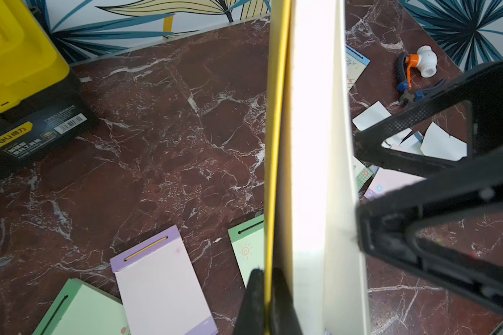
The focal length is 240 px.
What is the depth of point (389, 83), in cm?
56.8
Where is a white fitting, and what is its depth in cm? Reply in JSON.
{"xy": [428, 57], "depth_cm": 56.8}
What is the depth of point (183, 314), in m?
0.316
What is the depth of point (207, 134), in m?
0.453
